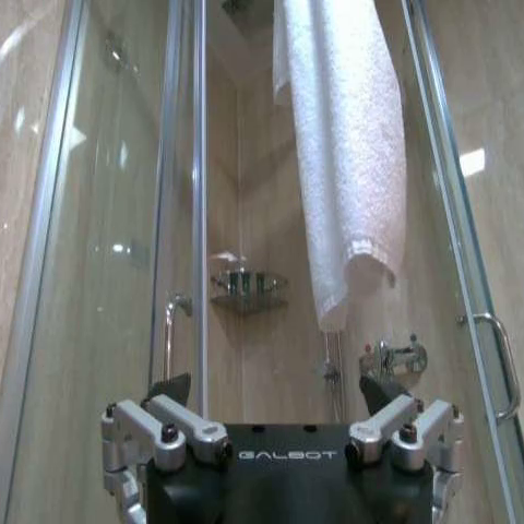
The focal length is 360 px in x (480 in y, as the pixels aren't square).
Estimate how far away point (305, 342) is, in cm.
129.9
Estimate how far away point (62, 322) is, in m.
0.74
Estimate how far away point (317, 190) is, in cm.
49.6
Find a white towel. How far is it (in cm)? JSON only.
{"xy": [331, 48], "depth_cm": 45.9}
